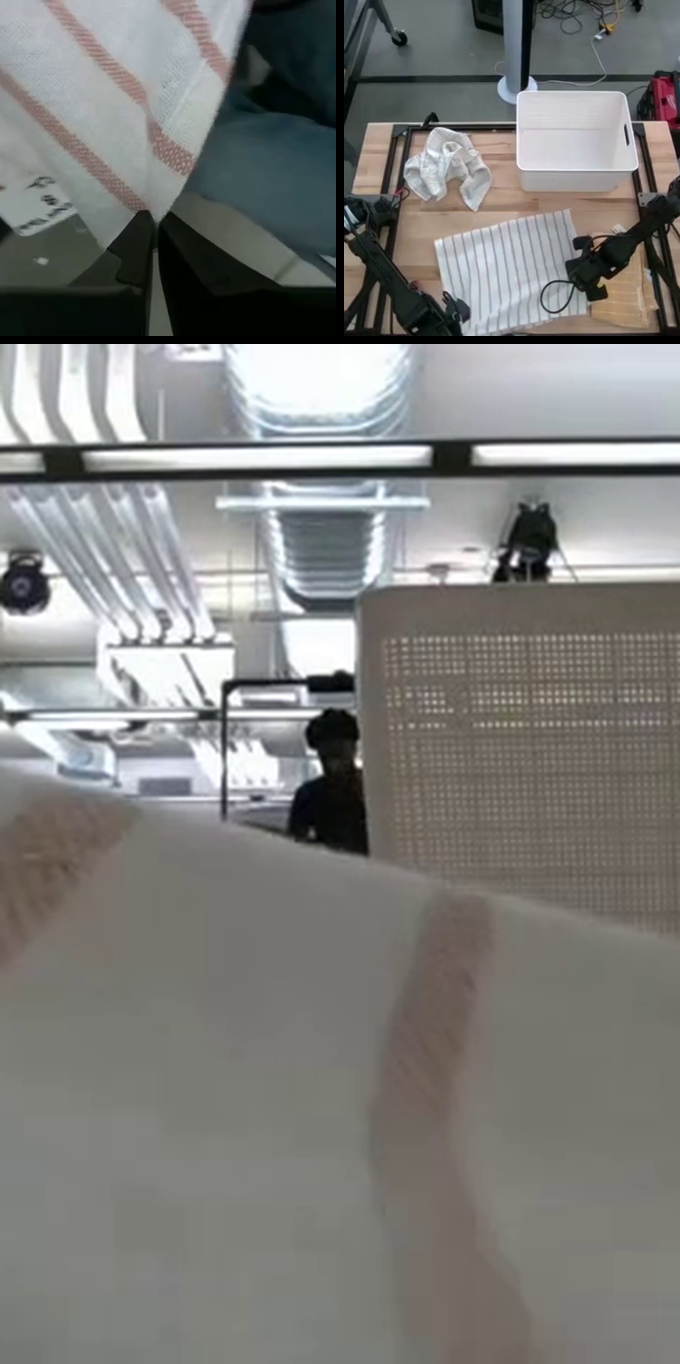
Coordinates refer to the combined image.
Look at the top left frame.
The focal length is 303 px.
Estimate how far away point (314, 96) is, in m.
0.51
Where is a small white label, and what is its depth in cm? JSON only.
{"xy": [27, 210], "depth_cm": 16.1}
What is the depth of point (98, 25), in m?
0.13
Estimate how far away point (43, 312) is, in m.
0.04
